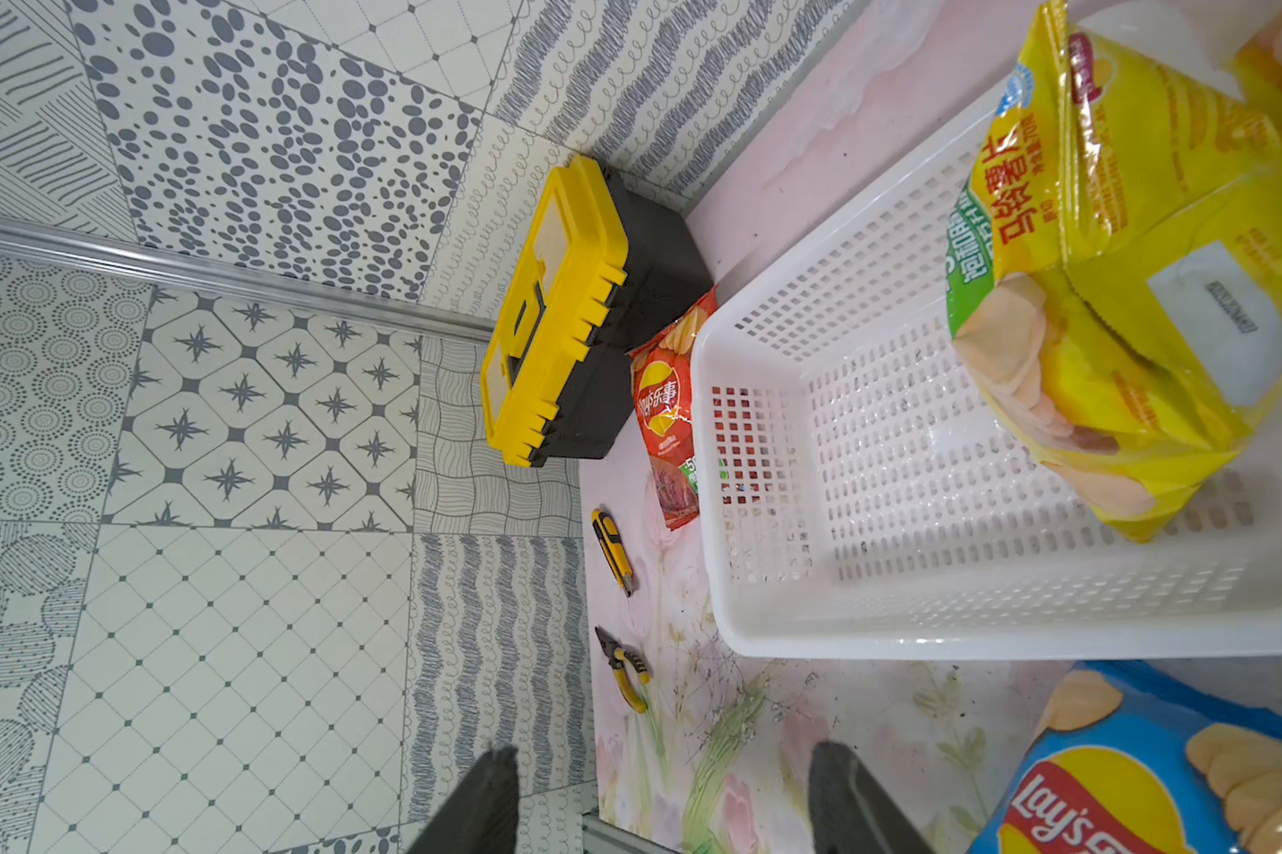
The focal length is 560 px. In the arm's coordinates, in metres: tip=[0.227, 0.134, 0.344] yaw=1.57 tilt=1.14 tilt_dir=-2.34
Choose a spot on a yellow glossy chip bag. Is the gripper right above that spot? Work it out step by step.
Yellow glossy chip bag: pixel (1131, 289)
Spot straight below the gripper: (1240, 661)
Offset right in the picture ~ 0.029 m (as if seen from straight overhead; perspective puts the point's pixel left of the landing spot)
Offset up in the picture ~ 0.123 m
Picture right, in the arm's axes = (cos(yaw), sin(yaw)) = (cos(1.57), sin(1.57)) = (0.001, 1.000)
Picture up, in the arm's axes = (-sin(yaw), cos(yaw)) = (-1.000, 0.001)
Move = offset right * picture right + offset up * picture up = 0.029 * (0.001, 1.000) + 0.123 * (-1.000, 0.001) = (-0.123, 0.029) m
New position = tip + move = (0.227, 0.134) + (-0.123, 0.029) = (0.104, 0.163) m
Distance to move = sqrt((-0.123)**2 + 0.029**2) = 0.126 m
Lined up (within 0.02 m)? 0.126 >= 0.02, so no
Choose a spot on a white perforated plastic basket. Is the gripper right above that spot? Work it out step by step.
White perforated plastic basket: pixel (893, 537)
Spot straight below the gripper: (1240, 661)
Offset right in the picture ~ -0.179 m
Offset up in the picture ~ 0.069 m
Picture right, in the arm's axes = (cos(yaw), sin(yaw)) = (cos(1.57), sin(1.57)) = (0.001, 1.000)
Picture up, in the arm's axes = (-sin(yaw), cos(yaw)) = (-1.000, 0.001)
Move = offset right * picture right + offset up * picture up = -0.179 * (0.001, 1.000) + 0.069 * (-1.000, 0.001) = (-0.069, -0.179) m
New position = tip + move = (0.227, 0.134) + (-0.069, -0.179) = (0.158, -0.045) m
Distance to move = sqrt((-0.069)**2 + (-0.179)**2) = 0.192 m
Lined up (within 0.02 m)? 0.192 >= 0.02, so no
